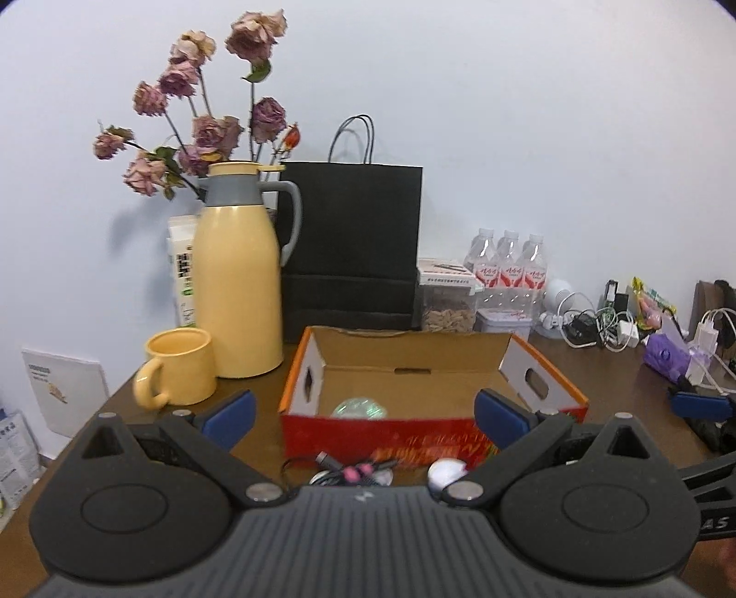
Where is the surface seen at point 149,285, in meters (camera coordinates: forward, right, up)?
(0.689, -0.507, 0.050)

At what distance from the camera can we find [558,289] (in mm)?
687

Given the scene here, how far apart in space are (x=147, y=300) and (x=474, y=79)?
0.898 m

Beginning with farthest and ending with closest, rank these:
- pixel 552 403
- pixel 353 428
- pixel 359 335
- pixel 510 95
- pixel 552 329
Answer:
pixel 552 329
pixel 510 95
pixel 359 335
pixel 552 403
pixel 353 428

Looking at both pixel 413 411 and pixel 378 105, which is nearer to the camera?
pixel 413 411

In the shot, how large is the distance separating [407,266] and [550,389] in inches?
12.52

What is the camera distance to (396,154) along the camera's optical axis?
646 millimetres

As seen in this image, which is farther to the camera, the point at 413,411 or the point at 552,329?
the point at 552,329

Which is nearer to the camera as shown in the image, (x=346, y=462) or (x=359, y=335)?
(x=346, y=462)

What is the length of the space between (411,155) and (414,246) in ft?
0.698

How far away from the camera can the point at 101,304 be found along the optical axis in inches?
27.27

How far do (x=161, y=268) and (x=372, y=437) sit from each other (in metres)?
0.640

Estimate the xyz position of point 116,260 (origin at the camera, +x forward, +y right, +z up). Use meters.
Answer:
(0.665, -0.604, 0.113)

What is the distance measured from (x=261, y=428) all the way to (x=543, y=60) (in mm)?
933

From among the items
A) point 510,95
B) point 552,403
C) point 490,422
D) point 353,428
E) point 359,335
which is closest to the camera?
point 490,422

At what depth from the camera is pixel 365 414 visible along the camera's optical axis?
32.4cm

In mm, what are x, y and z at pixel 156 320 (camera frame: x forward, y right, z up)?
(714, -502, -33)

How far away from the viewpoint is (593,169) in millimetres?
663

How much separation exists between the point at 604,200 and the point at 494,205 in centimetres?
33.0

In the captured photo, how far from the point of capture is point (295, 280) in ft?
1.962

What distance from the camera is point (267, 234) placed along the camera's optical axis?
0.471 m

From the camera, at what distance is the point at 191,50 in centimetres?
36.5

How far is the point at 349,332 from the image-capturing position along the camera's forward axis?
1.670ft
